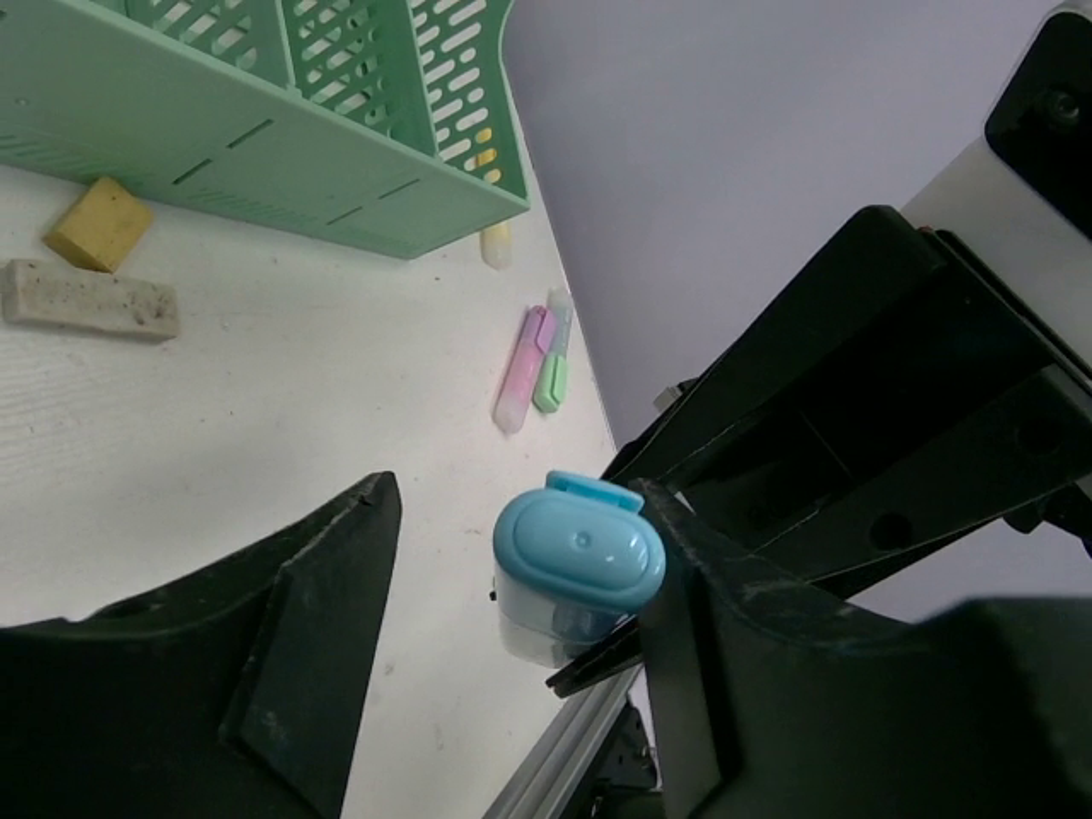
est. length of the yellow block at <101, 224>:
3.4 cm
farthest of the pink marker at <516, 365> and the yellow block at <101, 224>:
the pink marker
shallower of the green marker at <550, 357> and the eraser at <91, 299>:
the eraser
